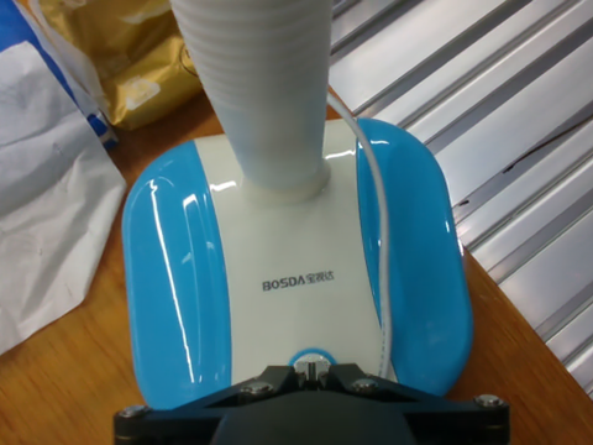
the point at column 308, row 411 or the point at column 284, row 284 nearer to camera
Answer:
the point at column 308, row 411
How far away does the point at column 204, row 205 sit from the point where this was shot? No need to be exact.
Answer:
281 mm
how much behind the point at column 318, row 307 is the point at column 524, row 115
No need to be exact.
Answer:
54 mm
Determine whether the point at column 451, row 140 is positioned farther from the camera than the point at column 206, row 425. (Y/N)
Answer:
Y
Distance, the point at column 308, row 411 to the point at column 318, row 307? No need to be exact.
Answer:
160 mm
Give an estimate of the distance between the point at column 204, row 205 and the point at column 284, row 284. No need to be exact.
Answer:
57 mm
